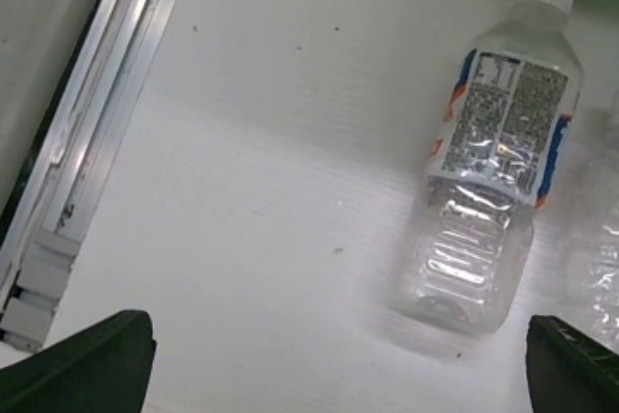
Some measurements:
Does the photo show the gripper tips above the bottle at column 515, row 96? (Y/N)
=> N
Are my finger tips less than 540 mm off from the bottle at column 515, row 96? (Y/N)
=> Y
